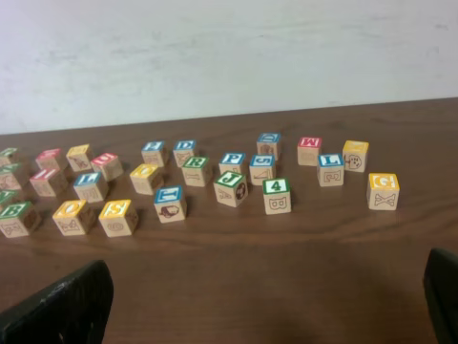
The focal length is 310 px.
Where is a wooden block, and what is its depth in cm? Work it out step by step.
Position in the image: (383, 185)
Endpoints: (383, 173), (383, 209)
Size in pixels = 209 - 173 = 36 px
Real size: about 4.1 cm
Depth = focal length * real size / size in pixels = 310 * 4.1 / 36 = 35.3 cm
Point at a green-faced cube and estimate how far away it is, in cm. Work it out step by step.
Position in the image: (18, 219)
Endpoints: (9, 205), (26, 235)
Size in pixels = sqrt((26 - 9)^2 + (235 - 205)^2) = 34 px
Real size: about 4.3 cm
Depth = focal length * real size / size in pixels = 310 * 4.3 / 34 = 39.2 cm
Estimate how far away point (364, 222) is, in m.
0.339
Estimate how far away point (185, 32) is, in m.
0.543
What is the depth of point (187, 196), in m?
0.412
